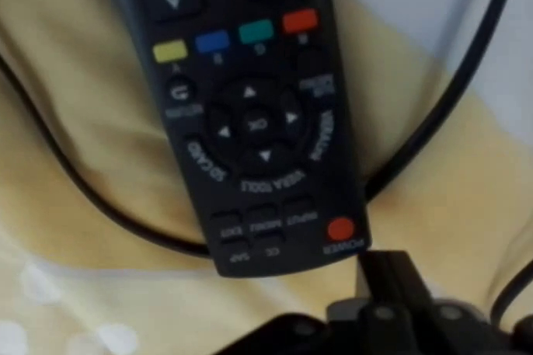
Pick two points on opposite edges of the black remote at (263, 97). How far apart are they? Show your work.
Physical size ≈ 4.8 cm
Opposite edges: (161, 114), (344, 85)
Size in pixels = √((344 - 161)² + (114 - 85)²) = 185 px
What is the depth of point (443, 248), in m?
0.198
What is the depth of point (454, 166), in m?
0.180
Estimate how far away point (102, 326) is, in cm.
19.9
